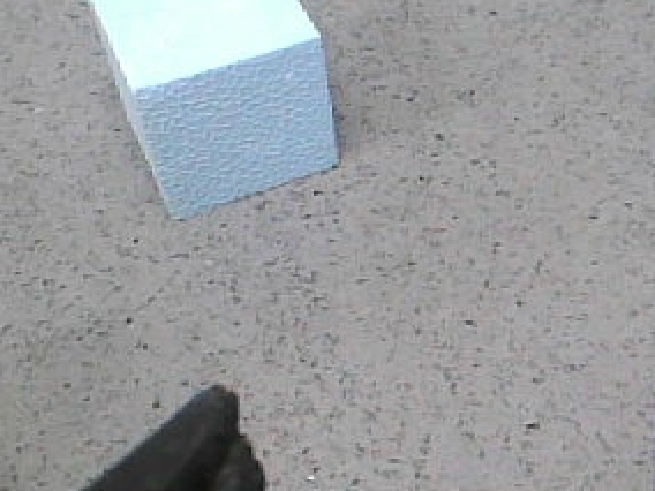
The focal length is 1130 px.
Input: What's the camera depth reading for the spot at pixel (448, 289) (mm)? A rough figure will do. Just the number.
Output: 354
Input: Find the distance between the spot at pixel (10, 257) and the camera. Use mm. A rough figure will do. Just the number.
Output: 383
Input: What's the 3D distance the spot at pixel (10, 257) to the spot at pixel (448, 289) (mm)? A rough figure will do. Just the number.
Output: 142
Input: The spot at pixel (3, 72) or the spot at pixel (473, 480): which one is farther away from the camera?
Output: spot at pixel (3, 72)
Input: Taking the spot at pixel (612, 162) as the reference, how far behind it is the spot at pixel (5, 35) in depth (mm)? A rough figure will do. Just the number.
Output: 77
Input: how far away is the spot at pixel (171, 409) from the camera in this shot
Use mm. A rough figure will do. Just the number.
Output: 338
